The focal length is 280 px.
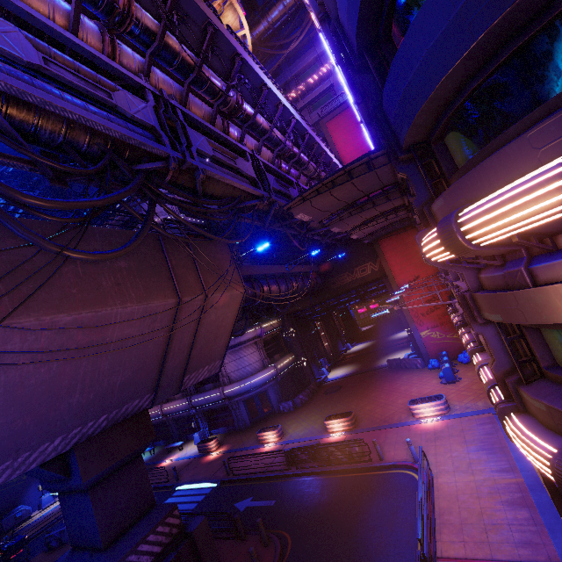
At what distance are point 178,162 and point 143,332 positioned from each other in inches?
222

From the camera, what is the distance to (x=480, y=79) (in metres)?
5.04

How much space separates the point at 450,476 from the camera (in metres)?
12.0

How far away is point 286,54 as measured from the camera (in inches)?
1388

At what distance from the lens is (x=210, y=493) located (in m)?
18.8

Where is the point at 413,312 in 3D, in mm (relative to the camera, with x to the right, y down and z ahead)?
(12287, 2898, 26125)

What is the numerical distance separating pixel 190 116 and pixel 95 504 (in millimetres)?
13174

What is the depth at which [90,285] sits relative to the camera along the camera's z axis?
7965 mm

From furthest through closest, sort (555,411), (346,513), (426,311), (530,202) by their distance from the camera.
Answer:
(426,311) > (346,513) > (555,411) > (530,202)

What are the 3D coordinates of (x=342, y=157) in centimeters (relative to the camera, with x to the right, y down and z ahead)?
(616, -1244, 2834)

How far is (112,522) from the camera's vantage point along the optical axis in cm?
937

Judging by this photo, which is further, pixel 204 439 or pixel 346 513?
pixel 204 439

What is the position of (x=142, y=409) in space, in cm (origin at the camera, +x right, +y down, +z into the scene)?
(-548, 510, 1114)

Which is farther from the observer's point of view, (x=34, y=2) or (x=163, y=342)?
(x=163, y=342)

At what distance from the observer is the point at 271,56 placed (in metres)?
40.3

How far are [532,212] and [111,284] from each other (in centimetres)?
984

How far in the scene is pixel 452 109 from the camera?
5.71 metres

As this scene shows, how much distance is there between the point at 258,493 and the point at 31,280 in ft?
54.6

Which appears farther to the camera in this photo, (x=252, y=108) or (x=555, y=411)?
(x=252, y=108)

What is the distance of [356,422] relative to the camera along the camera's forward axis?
19922 mm

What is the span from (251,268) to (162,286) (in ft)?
30.3

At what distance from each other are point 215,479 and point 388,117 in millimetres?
23601

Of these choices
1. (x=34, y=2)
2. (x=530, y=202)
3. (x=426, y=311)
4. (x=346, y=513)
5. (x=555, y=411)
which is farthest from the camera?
(x=426, y=311)
